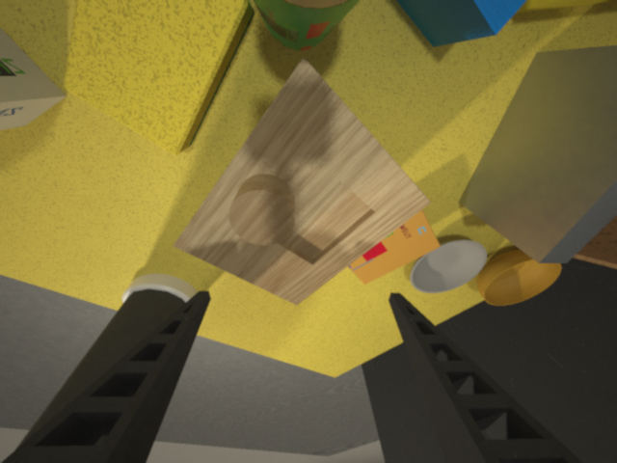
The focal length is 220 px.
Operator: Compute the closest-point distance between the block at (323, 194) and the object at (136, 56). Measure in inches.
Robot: around 1.3 inches
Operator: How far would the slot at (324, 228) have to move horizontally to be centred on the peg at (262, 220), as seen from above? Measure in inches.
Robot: around 1.9 inches
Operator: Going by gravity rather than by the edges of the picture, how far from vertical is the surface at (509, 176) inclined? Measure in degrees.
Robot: around 0 degrees
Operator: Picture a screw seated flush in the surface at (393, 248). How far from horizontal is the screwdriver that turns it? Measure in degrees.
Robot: around 90 degrees
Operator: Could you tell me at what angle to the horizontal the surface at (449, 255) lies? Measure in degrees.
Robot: around 0 degrees
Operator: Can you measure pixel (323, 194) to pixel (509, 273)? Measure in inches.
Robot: around 13.5 inches
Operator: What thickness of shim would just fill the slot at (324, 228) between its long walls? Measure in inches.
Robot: around 1.5 inches
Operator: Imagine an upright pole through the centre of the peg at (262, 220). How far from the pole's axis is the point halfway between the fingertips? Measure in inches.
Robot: around 1.0 inches
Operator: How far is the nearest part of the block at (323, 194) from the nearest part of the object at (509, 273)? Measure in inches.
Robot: around 7.8 inches
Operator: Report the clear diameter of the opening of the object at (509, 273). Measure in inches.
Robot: around 3.5 inches
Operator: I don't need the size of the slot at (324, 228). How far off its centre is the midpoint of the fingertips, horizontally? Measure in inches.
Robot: around 0.8 inches
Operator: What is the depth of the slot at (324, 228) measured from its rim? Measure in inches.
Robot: around 0.3 inches
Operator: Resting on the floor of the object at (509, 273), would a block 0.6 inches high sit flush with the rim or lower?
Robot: yes
